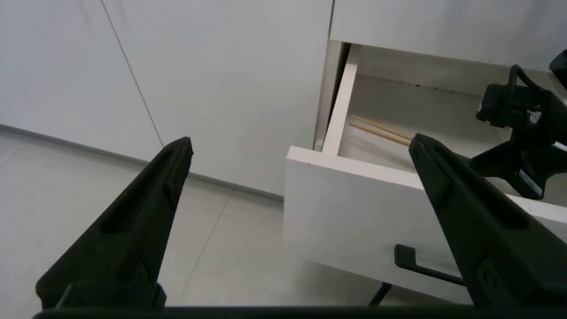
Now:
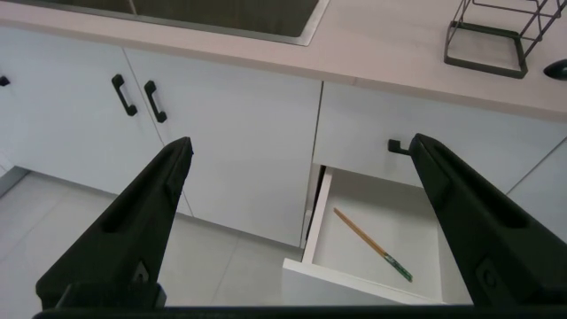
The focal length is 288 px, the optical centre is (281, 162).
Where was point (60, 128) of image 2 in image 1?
out of view
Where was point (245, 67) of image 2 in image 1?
out of view
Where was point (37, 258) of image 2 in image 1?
out of view
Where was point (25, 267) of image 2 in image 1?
out of view
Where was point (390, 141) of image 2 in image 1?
out of view
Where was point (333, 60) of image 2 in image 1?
out of view
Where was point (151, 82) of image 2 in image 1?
out of view
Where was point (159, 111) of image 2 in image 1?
out of view
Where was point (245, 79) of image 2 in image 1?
out of view
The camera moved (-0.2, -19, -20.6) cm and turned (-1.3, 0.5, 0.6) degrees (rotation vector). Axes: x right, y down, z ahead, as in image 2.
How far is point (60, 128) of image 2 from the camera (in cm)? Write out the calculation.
In image 1: out of view, so can't triangulate
Depth ≈ 82.1 cm
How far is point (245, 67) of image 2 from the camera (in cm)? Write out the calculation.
In image 1: out of view, so can't triangulate
Depth ≈ 49.2 cm
